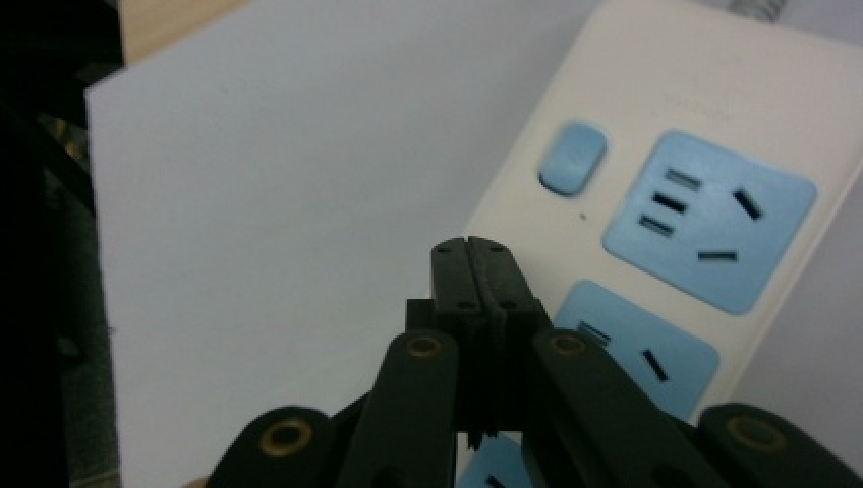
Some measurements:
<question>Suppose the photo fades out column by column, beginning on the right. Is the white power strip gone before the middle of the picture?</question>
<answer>yes</answer>
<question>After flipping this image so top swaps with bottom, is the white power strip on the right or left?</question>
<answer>right</answer>
